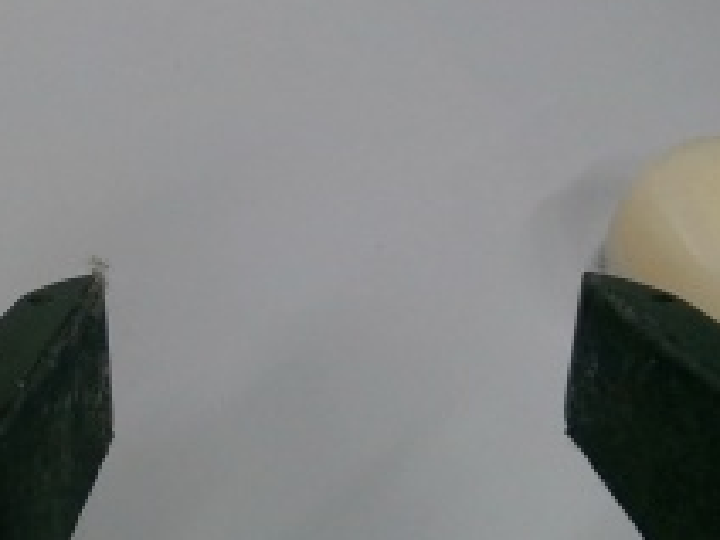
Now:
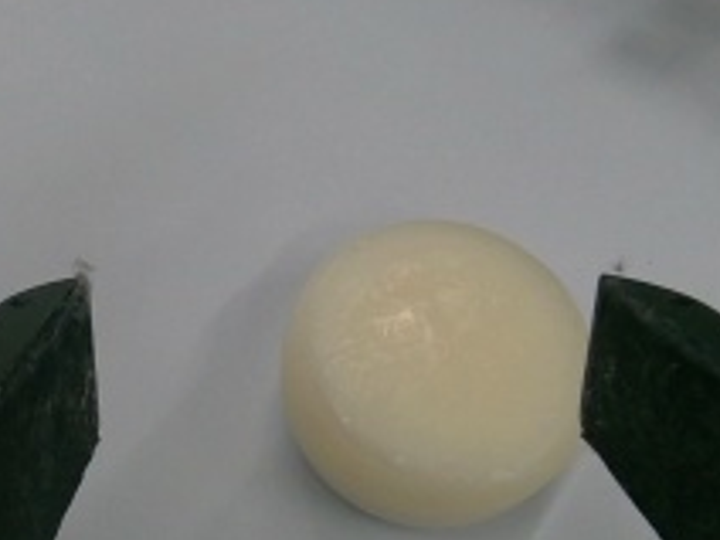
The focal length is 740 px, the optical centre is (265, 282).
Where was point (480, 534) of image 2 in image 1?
out of view
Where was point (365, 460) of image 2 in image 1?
[698, 287]
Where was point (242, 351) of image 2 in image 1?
[555, 235]
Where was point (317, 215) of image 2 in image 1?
[609, 149]
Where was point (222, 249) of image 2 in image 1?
[533, 163]
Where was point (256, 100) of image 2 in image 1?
[551, 62]
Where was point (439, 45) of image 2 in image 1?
[704, 39]
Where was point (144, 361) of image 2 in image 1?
[477, 232]
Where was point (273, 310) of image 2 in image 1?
[578, 210]
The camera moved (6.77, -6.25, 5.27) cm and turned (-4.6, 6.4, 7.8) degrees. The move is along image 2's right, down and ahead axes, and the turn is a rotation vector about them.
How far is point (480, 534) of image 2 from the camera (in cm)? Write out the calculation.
In image 1: out of view, so can't triangulate
Depth ≈ 16.7 cm
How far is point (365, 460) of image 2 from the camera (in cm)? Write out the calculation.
In image 1: (698, 287)
Lens distortion: small
With the camera's turn undone = (698, 287) rotated by (4.6, -6.4, -7.8) degrees = (589, 178)
Disparity in y = 178 - 460 = -282 px
Pixels from centre = 178 - 282 = -104 px
Depth = (focal length · move down - pixels from centre · move ahead) / disparity = (740 · (-6.25) - (-104) · 5.27) / (-282) = (-4625 - (-548.08)) / (-282) = -4076.92 / (-282) = 14.5 cm
